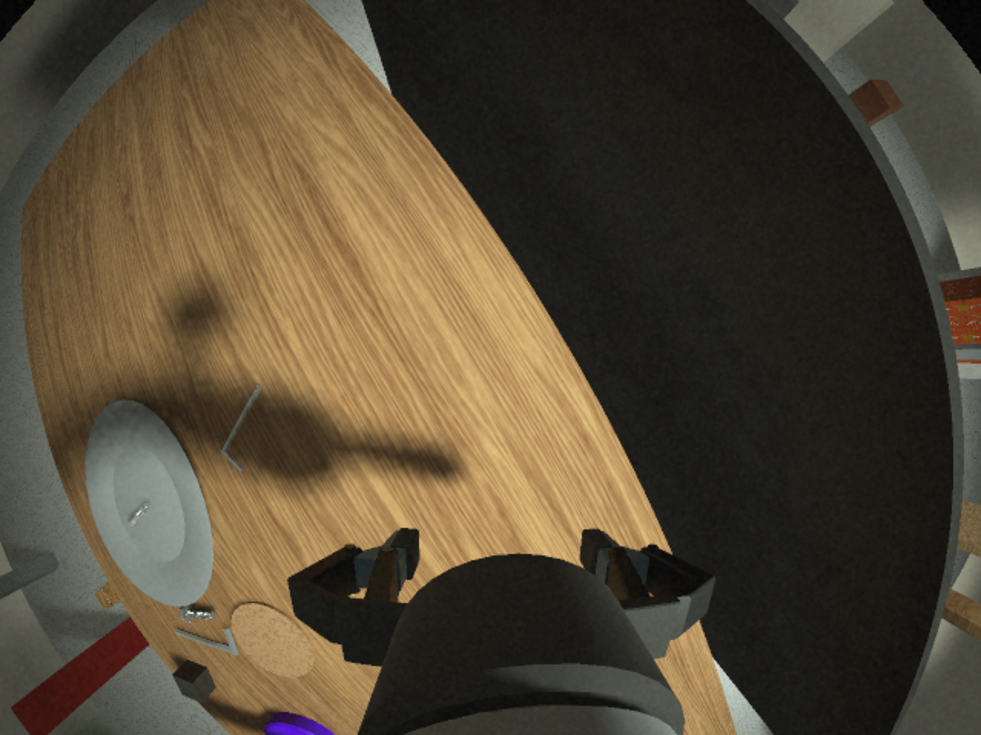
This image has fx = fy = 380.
The side of the gripper that the block is on is the left.
Relative to my fingers, the hex key at pixel (x=237, y=427) is on my left.
In the plane normal to the approach direction, the tool must move to align with the hex key at pixel (x=214, y=643) by 28 cm left and 18 cm down.
Between the coaster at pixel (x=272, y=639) and the bolt at pixel (x=138, y=514), the closer to the fingers is the coaster.
The separation between the fingertips and the plate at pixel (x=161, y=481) measures 30 cm.
Seen from the wrist camera, the bolt at pixel (x=191, y=613) is offset from the fingertips by 29 cm left.
